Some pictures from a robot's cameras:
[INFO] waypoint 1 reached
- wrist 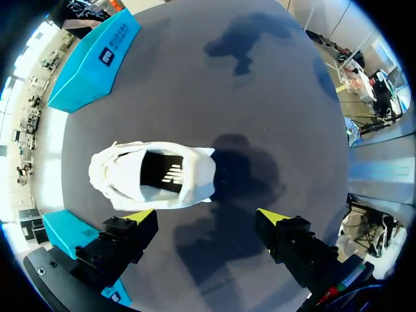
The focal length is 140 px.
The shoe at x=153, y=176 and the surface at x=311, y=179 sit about 298 millimeters from each other.
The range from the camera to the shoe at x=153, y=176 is 210 millimeters.
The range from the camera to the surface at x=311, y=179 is 216 millimeters.
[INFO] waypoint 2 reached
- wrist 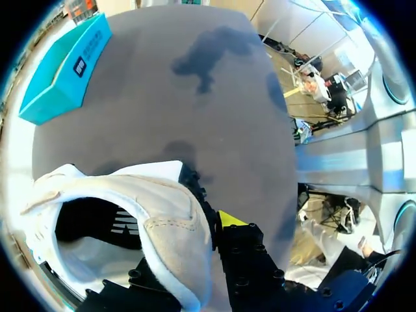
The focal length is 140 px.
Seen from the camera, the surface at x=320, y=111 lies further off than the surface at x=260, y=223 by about 1212 millimeters.
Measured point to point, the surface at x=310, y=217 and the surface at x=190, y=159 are 1853 millimeters apart.
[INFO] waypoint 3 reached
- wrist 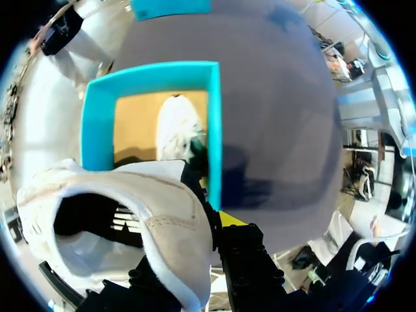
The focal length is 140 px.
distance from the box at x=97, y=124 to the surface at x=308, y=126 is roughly 651 millimeters
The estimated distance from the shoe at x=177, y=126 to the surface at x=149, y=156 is 138 millimeters.
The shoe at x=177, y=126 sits 270 millimeters from the camera.
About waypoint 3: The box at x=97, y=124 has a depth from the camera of 253 millimeters.
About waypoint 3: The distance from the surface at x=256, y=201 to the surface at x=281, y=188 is 100 millimeters.
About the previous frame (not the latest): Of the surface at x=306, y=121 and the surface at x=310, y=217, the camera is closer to the surface at x=306, y=121.
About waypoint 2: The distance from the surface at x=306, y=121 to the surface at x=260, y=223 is 1037 millimeters.
